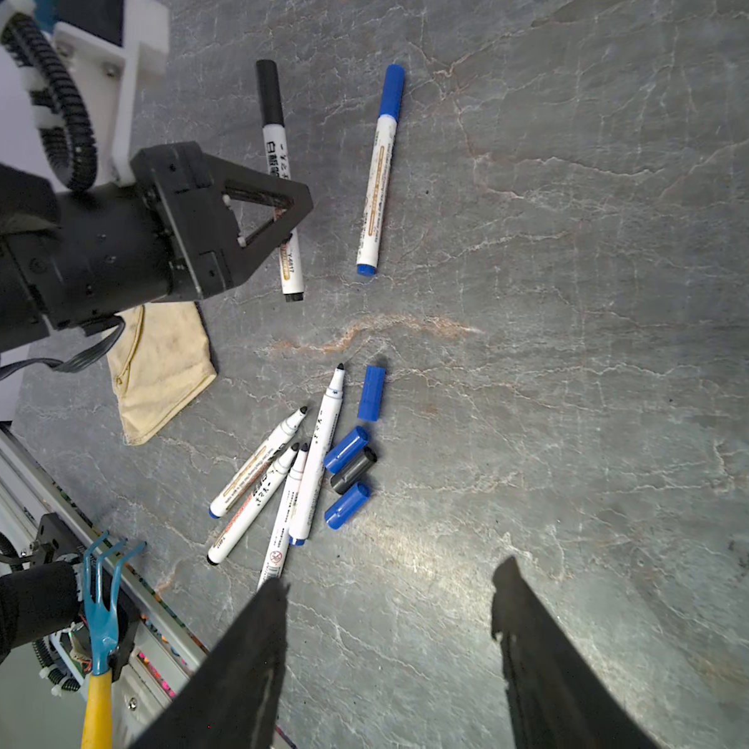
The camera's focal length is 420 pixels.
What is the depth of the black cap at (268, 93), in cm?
24.8
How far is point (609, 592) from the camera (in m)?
0.210
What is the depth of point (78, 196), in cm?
19.2
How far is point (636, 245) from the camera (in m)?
0.218
